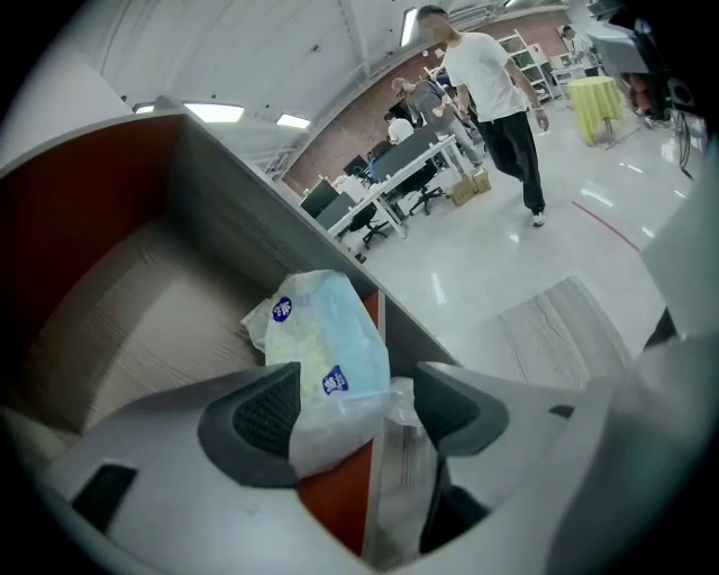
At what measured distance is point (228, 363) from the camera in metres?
0.137

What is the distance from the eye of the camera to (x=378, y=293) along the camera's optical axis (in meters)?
0.183

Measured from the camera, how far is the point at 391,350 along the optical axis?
0.279 metres

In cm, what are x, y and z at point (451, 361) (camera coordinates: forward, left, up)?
(30.6, -18.6, -15.7)

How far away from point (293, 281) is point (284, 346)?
5.9cm

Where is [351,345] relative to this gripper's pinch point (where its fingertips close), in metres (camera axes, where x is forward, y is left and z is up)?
(0.004, 0.014, 0.011)

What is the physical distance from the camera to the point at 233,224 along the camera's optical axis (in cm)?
14.0

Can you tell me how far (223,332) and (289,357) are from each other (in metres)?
0.084

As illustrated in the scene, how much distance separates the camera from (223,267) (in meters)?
0.171

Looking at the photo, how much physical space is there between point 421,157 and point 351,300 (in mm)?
2126

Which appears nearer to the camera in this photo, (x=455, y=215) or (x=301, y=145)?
(x=455, y=215)

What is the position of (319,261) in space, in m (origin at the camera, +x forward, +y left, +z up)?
(0.165, 0.040, 0.024)

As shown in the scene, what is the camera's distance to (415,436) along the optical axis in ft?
0.907

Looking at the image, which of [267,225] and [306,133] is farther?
[306,133]

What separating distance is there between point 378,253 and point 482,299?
5.866 feet

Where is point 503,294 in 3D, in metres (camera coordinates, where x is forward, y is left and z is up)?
(1.000, -1.027, -0.073)

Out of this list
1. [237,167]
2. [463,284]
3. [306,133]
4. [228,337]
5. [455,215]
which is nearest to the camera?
[237,167]

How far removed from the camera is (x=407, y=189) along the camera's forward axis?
222.0 cm

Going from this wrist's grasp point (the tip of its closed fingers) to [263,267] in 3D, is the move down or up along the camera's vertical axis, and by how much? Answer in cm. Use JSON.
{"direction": "up", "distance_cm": 7.3}

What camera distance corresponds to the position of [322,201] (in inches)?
84.12

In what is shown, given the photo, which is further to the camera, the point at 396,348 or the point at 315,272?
the point at 396,348

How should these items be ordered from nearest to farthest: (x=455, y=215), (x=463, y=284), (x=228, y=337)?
1. (x=228, y=337)
2. (x=463, y=284)
3. (x=455, y=215)

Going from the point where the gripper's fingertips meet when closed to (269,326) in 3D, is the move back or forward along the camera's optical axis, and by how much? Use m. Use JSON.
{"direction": "forward", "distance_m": 0.032}

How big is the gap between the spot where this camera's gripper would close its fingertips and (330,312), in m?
0.049

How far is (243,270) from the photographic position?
0.181 meters

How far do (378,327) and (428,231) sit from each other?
226.0 centimetres

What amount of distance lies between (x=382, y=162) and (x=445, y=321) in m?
1.816
